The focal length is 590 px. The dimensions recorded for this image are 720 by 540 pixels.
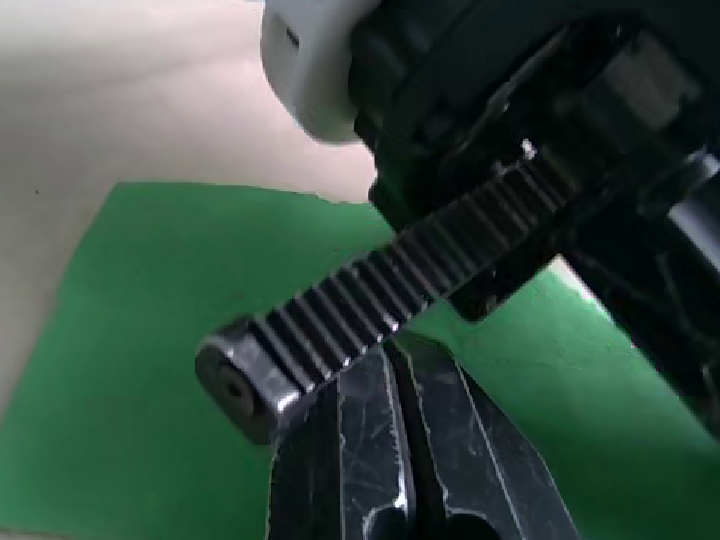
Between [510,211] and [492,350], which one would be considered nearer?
[510,211]

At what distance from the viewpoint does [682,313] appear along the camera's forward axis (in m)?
0.079

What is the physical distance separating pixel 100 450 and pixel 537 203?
78 mm

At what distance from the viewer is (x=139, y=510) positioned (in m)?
0.089

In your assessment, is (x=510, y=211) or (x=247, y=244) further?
(x=247, y=244)

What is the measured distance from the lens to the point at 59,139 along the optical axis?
0.146 meters

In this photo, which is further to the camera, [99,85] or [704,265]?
[99,85]

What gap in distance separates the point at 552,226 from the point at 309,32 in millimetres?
43

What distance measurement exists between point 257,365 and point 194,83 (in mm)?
125

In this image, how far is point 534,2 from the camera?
0.067 meters

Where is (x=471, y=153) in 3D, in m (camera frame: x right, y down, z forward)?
(0.016, -0.017, 0.085)

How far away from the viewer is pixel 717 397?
0.080 m

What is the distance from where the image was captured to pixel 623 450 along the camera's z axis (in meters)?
0.098

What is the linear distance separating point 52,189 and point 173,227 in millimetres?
32

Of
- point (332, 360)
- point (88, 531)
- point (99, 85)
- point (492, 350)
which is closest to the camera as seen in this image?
point (332, 360)

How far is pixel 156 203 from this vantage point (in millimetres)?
135

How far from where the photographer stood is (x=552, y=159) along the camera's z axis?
8.0 centimetres

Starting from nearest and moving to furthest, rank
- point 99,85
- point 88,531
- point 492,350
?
point 88,531
point 492,350
point 99,85

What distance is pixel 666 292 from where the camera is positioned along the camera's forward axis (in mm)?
80

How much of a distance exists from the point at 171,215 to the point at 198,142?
2.6cm

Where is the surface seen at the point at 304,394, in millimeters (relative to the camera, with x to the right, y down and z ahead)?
(-6, 14, 66)

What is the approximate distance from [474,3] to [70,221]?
0.332 ft

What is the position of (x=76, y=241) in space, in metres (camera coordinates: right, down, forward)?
(-0.062, -0.006, 0.127)
